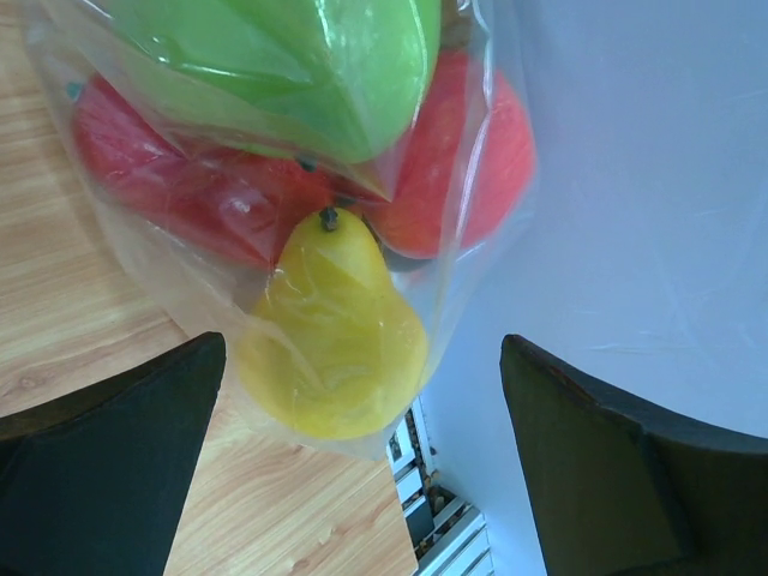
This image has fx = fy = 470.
Is the zip-top bag near (180,288) closest to the right or left edge of the photo?
=> left
Suppose a robot must pull the zip-top bag near (180,288), not push it, so it lines up with the image centre. Which side of the zip-top bag near (180,288) should the gripper hold, right or left?
=> right
